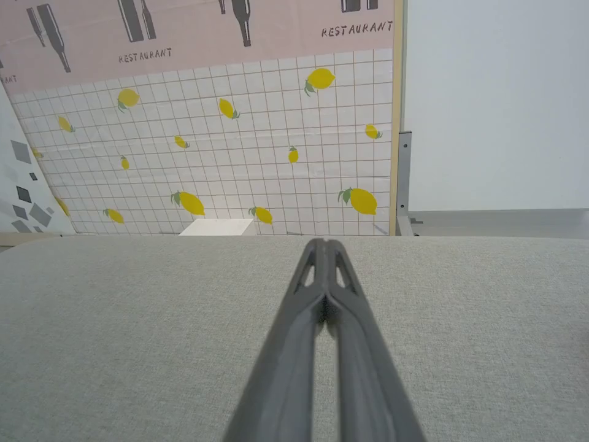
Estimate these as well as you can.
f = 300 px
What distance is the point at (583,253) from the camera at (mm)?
349 millimetres
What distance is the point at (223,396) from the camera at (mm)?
241 millimetres
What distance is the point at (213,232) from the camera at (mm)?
990 millimetres
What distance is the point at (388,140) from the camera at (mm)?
814 millimetres
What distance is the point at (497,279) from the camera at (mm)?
318 millimetres
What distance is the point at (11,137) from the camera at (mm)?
1103 millimetres
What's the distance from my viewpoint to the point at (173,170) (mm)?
1025 millimetres
